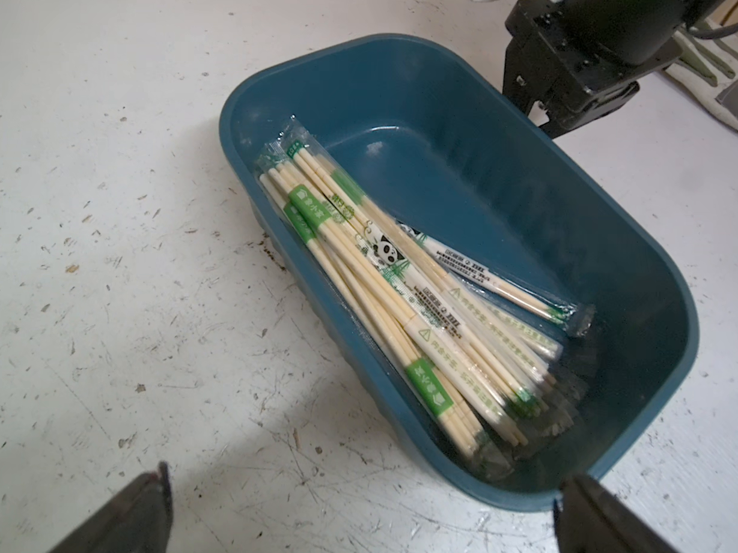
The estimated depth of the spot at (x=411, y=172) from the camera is 30.2 centimetres.
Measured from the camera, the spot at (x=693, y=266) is 29.5 centimetres away.
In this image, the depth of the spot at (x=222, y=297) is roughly 23.2 centimetres.
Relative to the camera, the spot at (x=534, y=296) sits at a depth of 26.4 centimetres.
